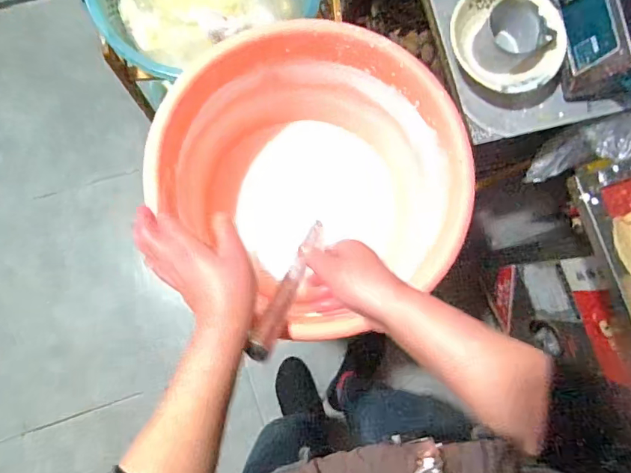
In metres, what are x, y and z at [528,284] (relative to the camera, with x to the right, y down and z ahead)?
(0.472, 0.107, 1.006)

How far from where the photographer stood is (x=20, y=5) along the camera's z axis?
1.351m

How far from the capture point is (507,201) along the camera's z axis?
1.216 m

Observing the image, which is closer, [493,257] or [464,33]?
[464,33]

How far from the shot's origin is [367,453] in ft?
0.839

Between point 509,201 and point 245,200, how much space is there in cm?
79.5

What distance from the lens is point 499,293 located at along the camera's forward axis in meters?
1.126

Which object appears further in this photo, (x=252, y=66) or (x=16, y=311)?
(x=16, y=311)

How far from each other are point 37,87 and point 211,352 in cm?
141.2

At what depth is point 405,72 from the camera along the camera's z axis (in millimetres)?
553

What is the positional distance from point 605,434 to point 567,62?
56.2 cm

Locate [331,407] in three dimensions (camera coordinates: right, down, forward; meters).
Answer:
(0.043, 0.453, 1.198)

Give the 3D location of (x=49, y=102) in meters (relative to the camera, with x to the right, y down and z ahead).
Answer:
(-0.850, -0.426, 1.443)

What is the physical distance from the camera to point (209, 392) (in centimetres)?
37.8

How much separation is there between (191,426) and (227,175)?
0.456 m

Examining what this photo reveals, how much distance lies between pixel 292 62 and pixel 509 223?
0.863 metres

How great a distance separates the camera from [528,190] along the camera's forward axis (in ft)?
3.807

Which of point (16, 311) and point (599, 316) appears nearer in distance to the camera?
point (599, 316)

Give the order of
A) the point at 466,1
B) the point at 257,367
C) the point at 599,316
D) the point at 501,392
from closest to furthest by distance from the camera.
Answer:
1. the point at 501,392
2. the point at 466,1
3. the point at 599,316
4. the point at 257,367

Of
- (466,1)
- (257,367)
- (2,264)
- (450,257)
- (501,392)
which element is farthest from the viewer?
(2,264)

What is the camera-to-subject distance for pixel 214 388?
0.382m

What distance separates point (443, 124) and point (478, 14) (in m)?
0.262

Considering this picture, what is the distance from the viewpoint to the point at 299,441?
0.795m
